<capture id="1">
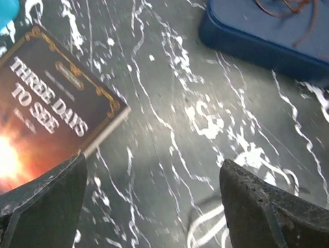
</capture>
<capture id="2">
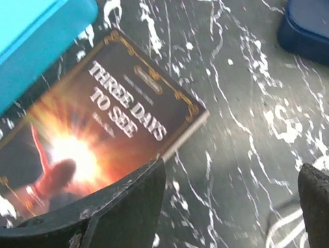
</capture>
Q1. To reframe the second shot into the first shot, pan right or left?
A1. right

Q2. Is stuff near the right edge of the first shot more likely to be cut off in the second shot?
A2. yes

